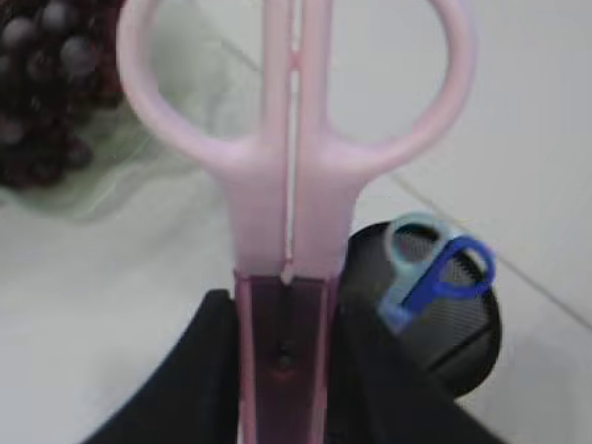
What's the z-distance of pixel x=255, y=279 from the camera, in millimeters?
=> 109 millimeters.
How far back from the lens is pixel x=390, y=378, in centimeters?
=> 8.9 centimeters.
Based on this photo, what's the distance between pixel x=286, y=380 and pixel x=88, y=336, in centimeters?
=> 26.6 centimeters.
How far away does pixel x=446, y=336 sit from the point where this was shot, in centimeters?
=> 33.5 centimeters.
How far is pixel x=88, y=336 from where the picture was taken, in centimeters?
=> 35.3 centimeters.
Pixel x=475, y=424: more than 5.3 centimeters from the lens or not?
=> Yes.
